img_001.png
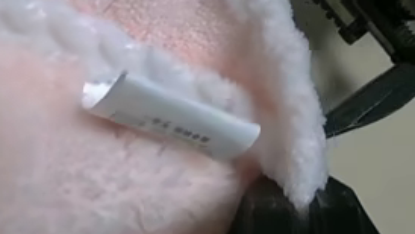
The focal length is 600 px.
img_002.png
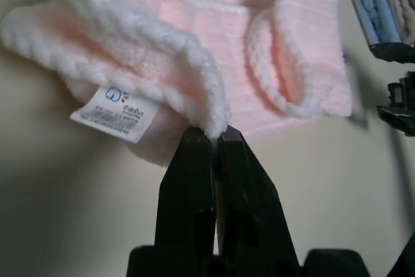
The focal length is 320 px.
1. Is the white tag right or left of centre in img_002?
left
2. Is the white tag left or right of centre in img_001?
left
